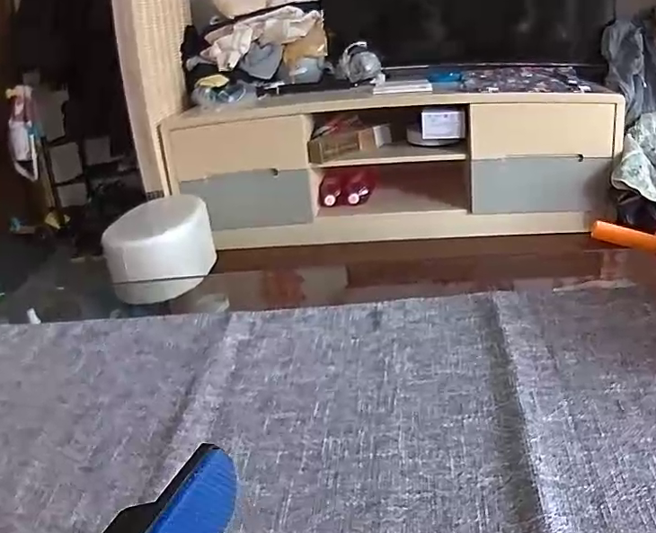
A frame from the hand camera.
| closer to viewer the surface at (554, 140) vs the surface at (230, 379) | the surface at (230, 379) |
| 3D distance between the surface at (393, 460) and the surface at (10, 212) | 259.5 cm |
| true distance the surface at (474, 398) to the surface at (628, 284) | 28.7 cm |
| less depth (the surface at (628, 284) vs the surface at (393, 460)) | the surface at (393, 460) |
| the surface at (10, 212) depth value | 239.2 cm |
| the surface at (474, 398) distance from lens | 46.9 cm |
| camera-to-surface at (533, 104) distance | 153.0 cm |
| real distance the surface at (533, 104) to the surface at (554, 140) | 13.4 cm |
